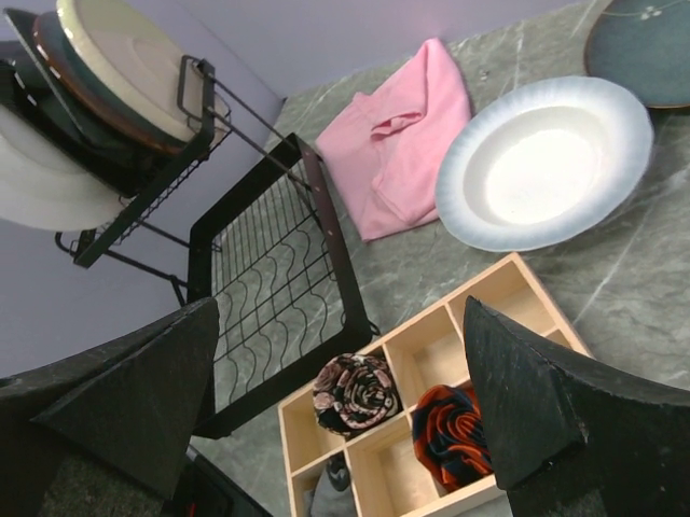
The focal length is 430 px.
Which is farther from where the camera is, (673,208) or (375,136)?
(375,136)

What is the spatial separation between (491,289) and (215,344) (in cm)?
30.9

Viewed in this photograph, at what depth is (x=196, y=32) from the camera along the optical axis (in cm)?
85.1

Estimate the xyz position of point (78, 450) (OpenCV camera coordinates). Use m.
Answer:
(-0.049, 0.035, 0.075)

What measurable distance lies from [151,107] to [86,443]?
423 millimetres

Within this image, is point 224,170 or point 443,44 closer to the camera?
point 443,44

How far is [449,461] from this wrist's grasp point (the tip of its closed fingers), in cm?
25.4

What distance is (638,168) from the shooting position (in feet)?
1.16

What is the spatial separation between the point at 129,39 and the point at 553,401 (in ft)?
1.79

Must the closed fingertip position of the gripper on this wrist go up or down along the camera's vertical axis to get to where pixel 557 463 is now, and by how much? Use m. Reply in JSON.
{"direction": "down", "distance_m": 0.020}

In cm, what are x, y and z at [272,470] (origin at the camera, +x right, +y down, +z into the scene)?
(-9.9, 26.1, 51.4)

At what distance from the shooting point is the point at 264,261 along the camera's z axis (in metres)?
0.69

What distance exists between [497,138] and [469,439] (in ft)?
1.07

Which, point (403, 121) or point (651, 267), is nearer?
point (651, 267)

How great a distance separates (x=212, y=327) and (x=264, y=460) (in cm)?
45.5

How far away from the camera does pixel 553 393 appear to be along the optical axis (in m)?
0.08

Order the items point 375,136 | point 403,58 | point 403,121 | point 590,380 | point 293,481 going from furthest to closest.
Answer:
point 403,58 > point 375,136 > point 403,121 > point 293,481 > point 590,380

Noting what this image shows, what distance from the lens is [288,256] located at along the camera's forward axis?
64.9 centimetres

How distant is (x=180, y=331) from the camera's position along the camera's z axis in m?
0.12

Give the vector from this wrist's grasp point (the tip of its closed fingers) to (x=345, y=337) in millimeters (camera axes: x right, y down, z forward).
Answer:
(-3, 68, 305)

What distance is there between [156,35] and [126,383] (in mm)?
561

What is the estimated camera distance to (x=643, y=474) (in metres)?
0.06

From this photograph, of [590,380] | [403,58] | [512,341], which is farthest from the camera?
[403,58]

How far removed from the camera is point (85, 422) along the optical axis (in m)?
0.08

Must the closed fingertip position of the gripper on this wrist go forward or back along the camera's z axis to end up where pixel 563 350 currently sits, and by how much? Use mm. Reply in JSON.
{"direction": "back", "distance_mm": 54}

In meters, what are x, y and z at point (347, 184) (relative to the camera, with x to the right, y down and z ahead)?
(-0.008, -0.109, 0.647)

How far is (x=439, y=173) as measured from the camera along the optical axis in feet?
1.62
